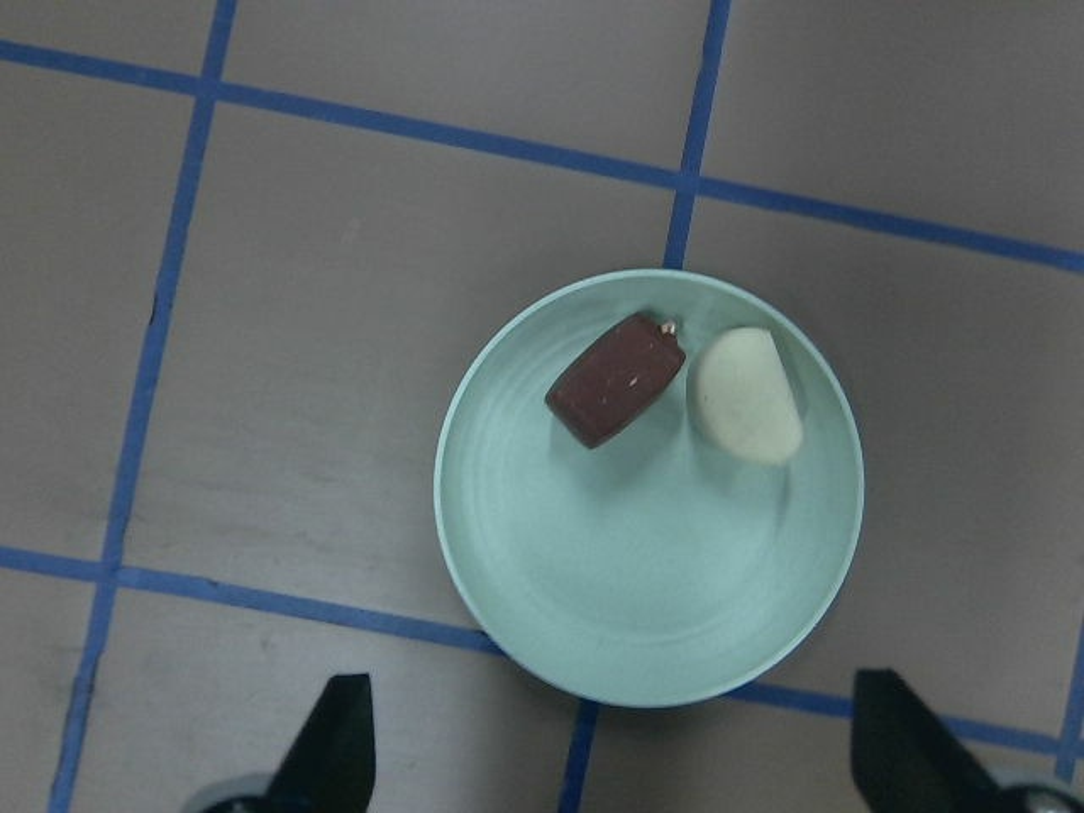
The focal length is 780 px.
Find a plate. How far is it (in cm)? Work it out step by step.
Pixel: (661, 593)
Endpoints: (649, 270), (649, 707)
Size in the image = 707 - 270 = 437 px
Physical size ≈ 20.2 cm
Distance from the camera = focal length · physical size / size in the image = 780 · 20.2 / 437 = 36.1 cm
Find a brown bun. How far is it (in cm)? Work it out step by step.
Pixel: (617, 378)
Endpoints: (567, 428), (673, 323)
Size in the image = √((673 - 567)² + (428 - 323)²) = 149 px
Physical size ≈ 6.8 cm
Distance from the camera = focal length · physical size / size in the image = 780 · 6.8 / 149 = 35.6 cm
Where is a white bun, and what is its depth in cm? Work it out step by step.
Pixel: (751, 395)
Endpoints: (722, 333), (761, 465)
Size in the image = √((761 - 722)² + (465 - 333)²) = 138 px
Physical size ≈ 6.2 cm
Distance from the camera = focal length · physical size / size in the image = 780 · 6.2 / 138 = 35.0 cm
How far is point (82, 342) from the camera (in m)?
0.382
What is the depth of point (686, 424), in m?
0.387
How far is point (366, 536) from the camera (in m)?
0.385
